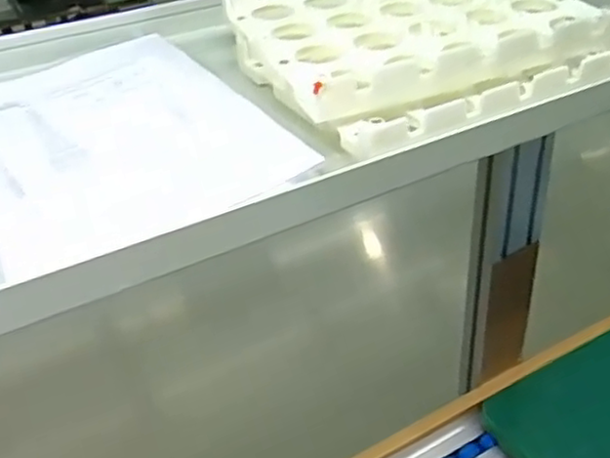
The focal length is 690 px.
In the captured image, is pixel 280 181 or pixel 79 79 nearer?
pixel 280 181

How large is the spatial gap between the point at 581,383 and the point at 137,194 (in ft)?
2.375

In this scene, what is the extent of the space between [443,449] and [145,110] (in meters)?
0.668

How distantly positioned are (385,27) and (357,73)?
0.089 meters

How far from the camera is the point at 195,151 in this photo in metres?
0.420

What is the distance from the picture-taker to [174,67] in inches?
19.11

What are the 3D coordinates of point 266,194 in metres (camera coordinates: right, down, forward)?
(-0.022, -0.020, 0.398)

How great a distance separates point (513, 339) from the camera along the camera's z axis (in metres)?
0.976

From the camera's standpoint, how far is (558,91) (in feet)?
1.434

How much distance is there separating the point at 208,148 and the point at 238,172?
2.9 centimetres

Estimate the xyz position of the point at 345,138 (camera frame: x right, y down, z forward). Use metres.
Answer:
(0.024, -0.054, 0.406)

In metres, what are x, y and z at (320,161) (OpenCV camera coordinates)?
(0.009, -0.040, 0.404)

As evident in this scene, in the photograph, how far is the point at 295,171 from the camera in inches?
15.85

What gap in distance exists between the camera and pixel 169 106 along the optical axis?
453mm

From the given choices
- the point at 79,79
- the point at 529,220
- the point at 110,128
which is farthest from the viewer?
the point at 529,220

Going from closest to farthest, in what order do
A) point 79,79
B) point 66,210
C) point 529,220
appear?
point 66,210
point 79,79
point 529,220

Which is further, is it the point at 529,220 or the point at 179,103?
the point at 529,220

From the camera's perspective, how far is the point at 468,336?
966 millimetres

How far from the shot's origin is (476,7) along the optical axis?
19.49 inches

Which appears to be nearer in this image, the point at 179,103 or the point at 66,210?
the point at 66,210

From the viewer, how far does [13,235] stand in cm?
36.4

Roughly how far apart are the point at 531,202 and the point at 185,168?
55.3 centimetres

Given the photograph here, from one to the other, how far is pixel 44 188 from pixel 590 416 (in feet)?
2.492
